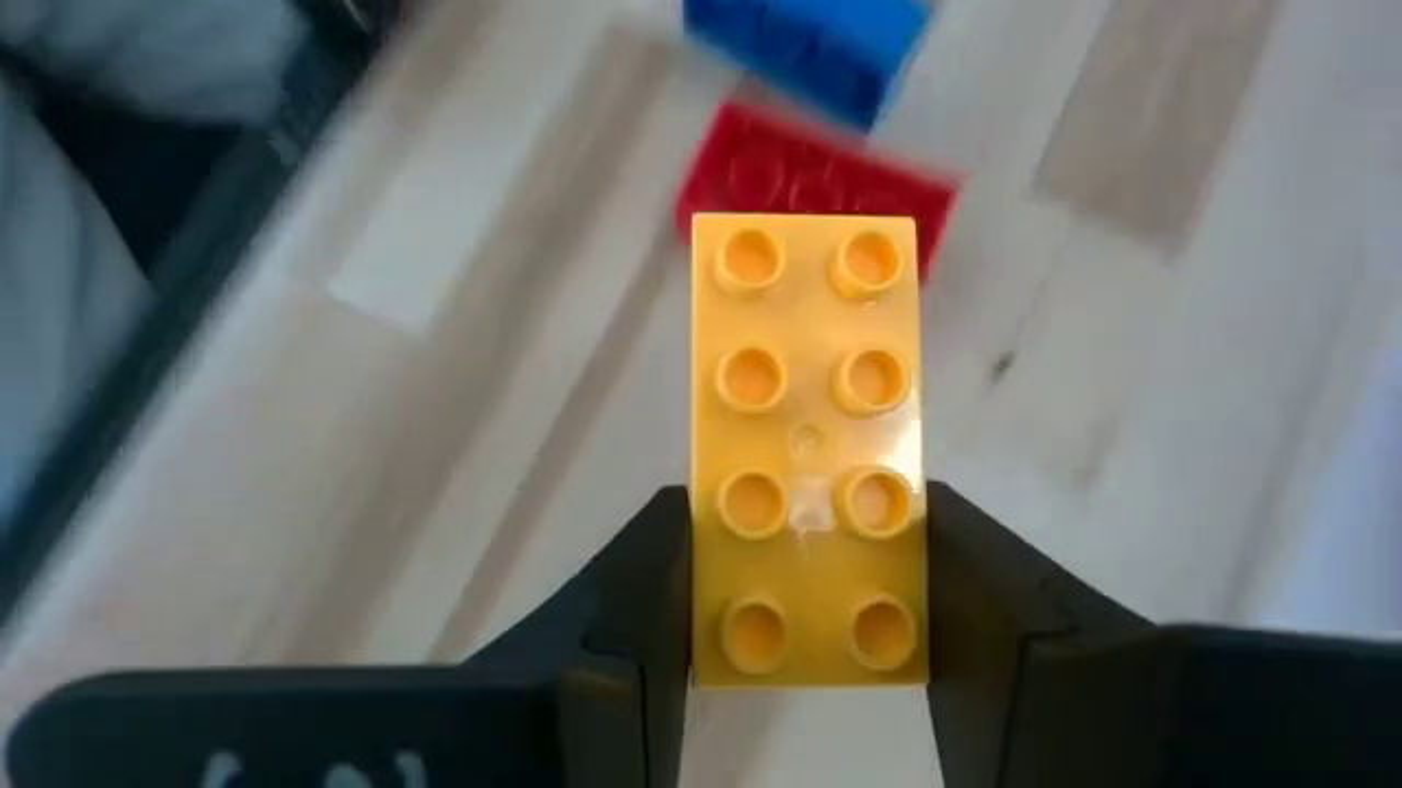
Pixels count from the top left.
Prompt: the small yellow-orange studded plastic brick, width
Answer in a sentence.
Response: The width of the small yellow-orange studded plastic brick is 0.031 meters.

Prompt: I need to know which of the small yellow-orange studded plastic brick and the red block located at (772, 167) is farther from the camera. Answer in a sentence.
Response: Of the small yellow-orange studded plastic brick and the red block located at (772, 167), the one sitting further away is the red block.

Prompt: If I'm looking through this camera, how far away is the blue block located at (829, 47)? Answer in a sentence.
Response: The estimated depth of the blue block located at (829, 47) from the camera is 0.176 meters.

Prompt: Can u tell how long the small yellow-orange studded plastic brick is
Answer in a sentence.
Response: The overall length of the small yellow-orange studded plastic brick works out to 0.064 meters.

